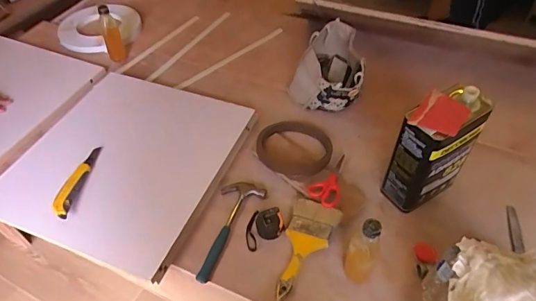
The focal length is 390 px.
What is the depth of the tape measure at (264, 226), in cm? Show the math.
Endpoints: (245, 237), (282, 215)
Real size ≈ 9.1 cm
Size in the image = √((282 - 245)² + (237 - 215)²) = 43 px
Distance = focal length × real size / size in the image = 390 × 9.1 / 43 = 82.5 cm
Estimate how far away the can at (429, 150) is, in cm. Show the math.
Endpoints: (470, 85), (401, 211)
Real size ≈ 30.5 cm
Size in the image = √((470 - 401)² + (211 - 85)²) = 144 px
Distance = focal length × real size / size in the image = 390 × 30.5 / 144 = 82.6 cm
